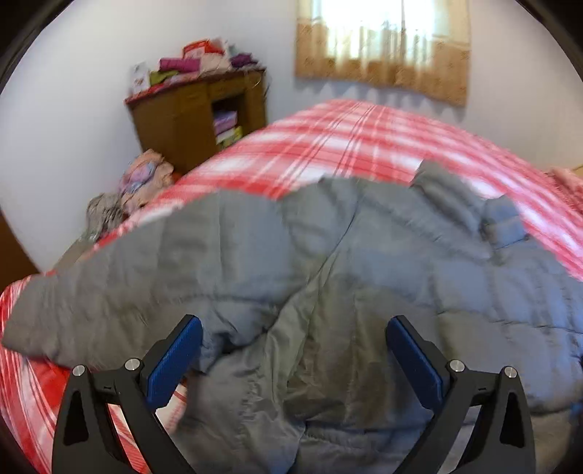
Prompt: What's the camera depth reading for the surface at 306,67? In m, please.
Response: Roughly 1.44 m.

Prompt: Is the surface at 423,270 nearer to the camera than the surface at 260,97, or the other way round?
Response: The surface at 423,270 is closer.

Prompt: which one closer to camera, the surface at 276,62 or the surface at 321,427?
Response: The surface at 321,427, it seems.

Prompt: Find out if the surface at 118,168 is farther than 0.49 m from the camera
Return a boolean.
Response: True

